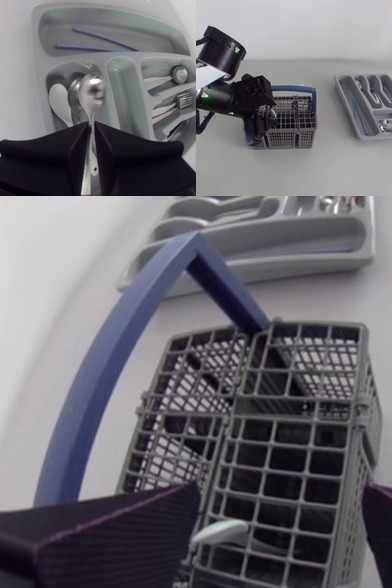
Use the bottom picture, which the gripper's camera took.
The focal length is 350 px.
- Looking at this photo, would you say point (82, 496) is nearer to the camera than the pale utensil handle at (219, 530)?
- no
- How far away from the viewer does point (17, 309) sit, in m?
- 0.647 m
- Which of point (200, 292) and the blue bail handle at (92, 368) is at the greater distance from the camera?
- point (200, 292)
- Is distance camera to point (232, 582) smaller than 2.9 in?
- no
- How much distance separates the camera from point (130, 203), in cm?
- 85.3 cm
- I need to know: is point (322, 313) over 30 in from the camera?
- no
